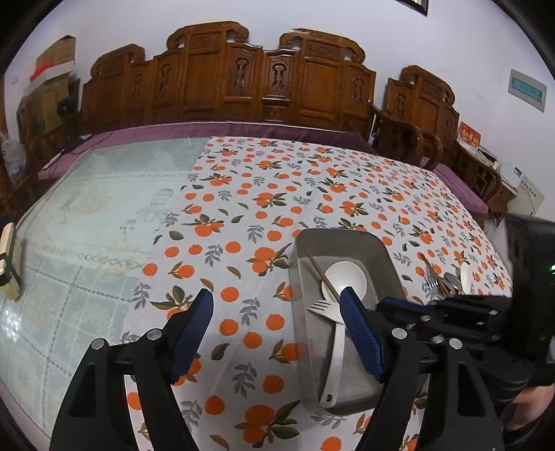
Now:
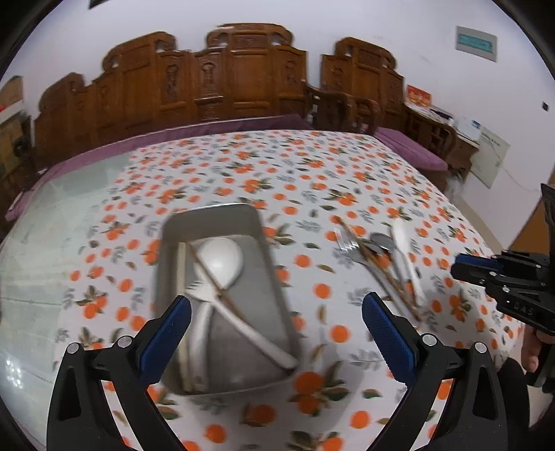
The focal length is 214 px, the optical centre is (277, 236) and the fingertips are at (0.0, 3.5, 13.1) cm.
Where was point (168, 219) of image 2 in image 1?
[298, 232]
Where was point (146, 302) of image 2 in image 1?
[261, 317]
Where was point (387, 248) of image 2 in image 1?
[457, 287]
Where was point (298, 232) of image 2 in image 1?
[395, 264]
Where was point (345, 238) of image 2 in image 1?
[428, 274]
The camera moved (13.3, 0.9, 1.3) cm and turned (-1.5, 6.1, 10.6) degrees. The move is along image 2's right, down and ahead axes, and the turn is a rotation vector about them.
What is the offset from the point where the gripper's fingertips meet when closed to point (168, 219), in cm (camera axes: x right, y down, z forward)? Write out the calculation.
Same point in image 1: (298, 232)
Lens distortion: too large to triangulate
Depth by eye ≈ 23.8 cm
Right of the camera ≈ -13.4 cm
Down from the camera ≈ -2.1 cm
Offset = (right, down, depth) - fingertips = (-13.4, -2.1, 23.8) - (0.0, 3.5, 13.1) = (-13.4, -5.6, 10.7) cm
Between the fingers? no
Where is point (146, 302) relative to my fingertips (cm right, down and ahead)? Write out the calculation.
Same point in image 1: (261, 317)
Lens distortion: too large to triangulate
Depth by eye ≈ 21.4 cm
Right of the camera ≈ -15.8 cm
Down from the camera ≈ 8.0 cm
Offset = (right, down, depth) - fingertips = (-15.8, 8.0, 21.4) - (0.0, 3.5, 13.1) = (-15.8, 4.5, 8.3) cm
Between the fingers? no
